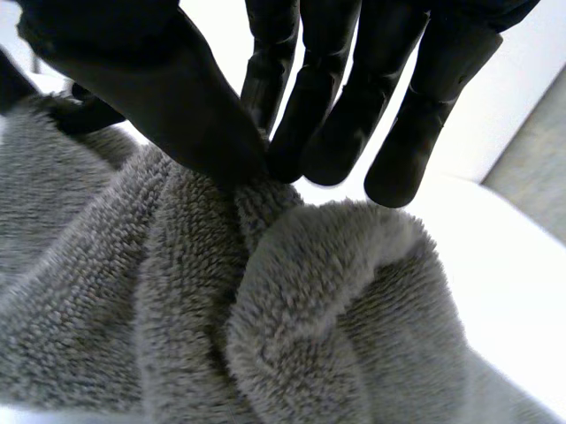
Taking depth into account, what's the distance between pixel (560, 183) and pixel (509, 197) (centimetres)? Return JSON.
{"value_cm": 9.8}

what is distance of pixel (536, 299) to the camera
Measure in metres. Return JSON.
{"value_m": 0.413}

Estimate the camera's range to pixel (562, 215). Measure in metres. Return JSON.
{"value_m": 0.635}

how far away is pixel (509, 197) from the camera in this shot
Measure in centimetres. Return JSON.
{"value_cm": 73.8}

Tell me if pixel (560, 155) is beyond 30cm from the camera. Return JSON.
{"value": true}

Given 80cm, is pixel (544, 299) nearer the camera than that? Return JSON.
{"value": true}

